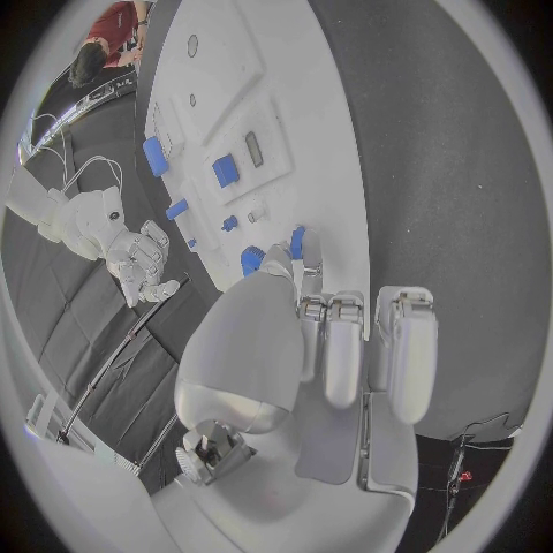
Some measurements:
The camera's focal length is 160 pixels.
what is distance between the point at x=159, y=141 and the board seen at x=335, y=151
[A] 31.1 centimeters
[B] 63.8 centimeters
A
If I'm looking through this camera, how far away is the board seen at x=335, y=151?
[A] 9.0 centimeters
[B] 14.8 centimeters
A
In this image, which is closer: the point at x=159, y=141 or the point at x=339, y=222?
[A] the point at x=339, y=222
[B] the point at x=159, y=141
A
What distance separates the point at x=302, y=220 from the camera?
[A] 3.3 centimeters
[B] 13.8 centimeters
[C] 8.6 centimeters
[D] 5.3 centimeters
B
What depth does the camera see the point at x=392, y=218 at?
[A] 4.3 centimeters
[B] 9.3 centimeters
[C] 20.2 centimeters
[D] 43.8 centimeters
B
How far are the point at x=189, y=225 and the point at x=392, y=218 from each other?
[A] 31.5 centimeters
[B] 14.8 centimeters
A
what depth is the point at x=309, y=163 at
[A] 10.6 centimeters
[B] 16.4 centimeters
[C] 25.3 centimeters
A
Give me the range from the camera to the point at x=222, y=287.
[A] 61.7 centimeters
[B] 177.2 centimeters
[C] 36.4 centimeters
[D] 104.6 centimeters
C
